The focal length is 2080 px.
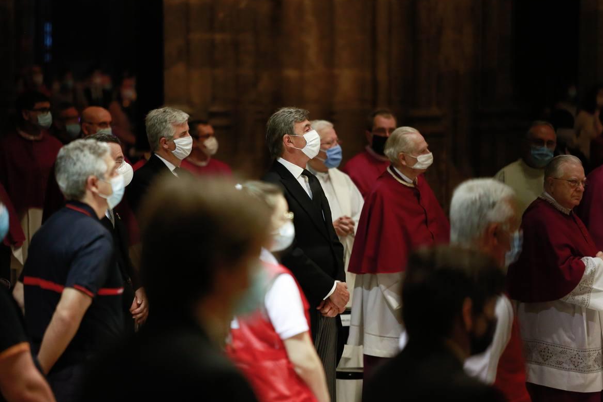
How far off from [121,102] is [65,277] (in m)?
21.4

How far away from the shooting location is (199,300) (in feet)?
14.6

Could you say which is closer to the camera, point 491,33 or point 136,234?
point 136,234

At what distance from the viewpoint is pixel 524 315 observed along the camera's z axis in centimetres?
1187

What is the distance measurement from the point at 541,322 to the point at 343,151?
7592 millimetres

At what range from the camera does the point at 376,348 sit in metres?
12.3

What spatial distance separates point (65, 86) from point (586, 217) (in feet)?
78.8

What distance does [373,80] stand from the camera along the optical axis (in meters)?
19.6

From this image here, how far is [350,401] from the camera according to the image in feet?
44.0

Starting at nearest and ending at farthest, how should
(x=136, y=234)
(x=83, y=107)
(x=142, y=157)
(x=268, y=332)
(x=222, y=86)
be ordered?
(x=268, y=332) < (x=136, y=234) < (x=142, y=157) < (x=222, y=86) < (x=83, y=107)

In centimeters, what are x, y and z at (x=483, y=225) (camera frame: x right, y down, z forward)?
(69, 9, 785)

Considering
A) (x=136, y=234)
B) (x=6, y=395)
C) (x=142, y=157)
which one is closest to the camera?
(x=6, y=395)

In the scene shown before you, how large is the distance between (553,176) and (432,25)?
341 inches

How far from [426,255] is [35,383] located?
1.29 m

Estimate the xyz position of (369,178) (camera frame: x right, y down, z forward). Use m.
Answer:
(0.54, -0.18, 16.50)

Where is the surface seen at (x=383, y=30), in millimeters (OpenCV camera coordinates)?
(774, -1601, 19554)

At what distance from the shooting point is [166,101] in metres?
19.0

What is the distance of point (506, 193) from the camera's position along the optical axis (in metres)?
7.95

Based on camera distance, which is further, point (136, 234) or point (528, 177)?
point (528, 177)

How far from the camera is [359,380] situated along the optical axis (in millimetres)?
13699

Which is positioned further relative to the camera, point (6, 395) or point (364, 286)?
point (364, 286)

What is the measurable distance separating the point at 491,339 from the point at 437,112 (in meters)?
14.4

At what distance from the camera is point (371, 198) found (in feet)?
40.9
